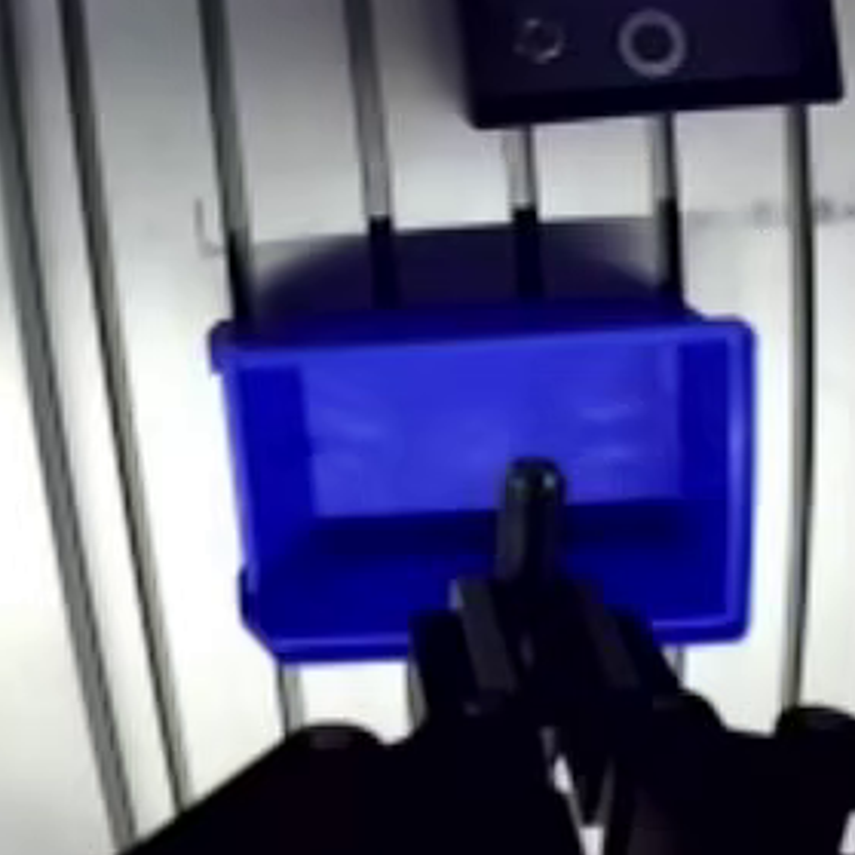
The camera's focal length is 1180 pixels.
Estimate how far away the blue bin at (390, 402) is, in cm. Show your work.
True span ≈ 16.7 cm
Edges: (238, 491), (752, 464)
Span in the image = √((752 − 238)² + (491 − 464)²) = 515 px
Depth = focal length × true span ÷ span in the image = 1180 × 16.7 ÷ 515 = 38.3 cm
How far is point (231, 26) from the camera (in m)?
0.380
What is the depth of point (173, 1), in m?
0.379
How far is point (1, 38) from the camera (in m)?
0.385
